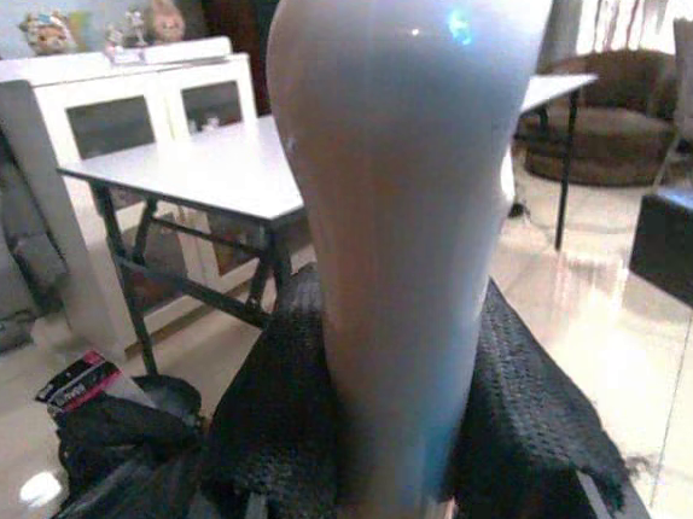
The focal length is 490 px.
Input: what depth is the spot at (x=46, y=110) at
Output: Roughly 1.183 metres
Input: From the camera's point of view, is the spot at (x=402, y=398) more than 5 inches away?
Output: No
